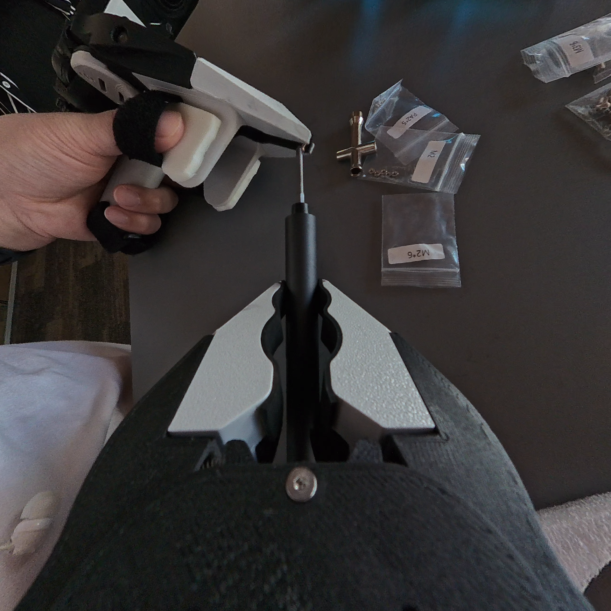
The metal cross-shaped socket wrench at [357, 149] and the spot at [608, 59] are 140 millimeters apart.
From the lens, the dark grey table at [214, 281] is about 181 millimeters away.
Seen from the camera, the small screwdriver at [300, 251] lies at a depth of 121 millimeters.
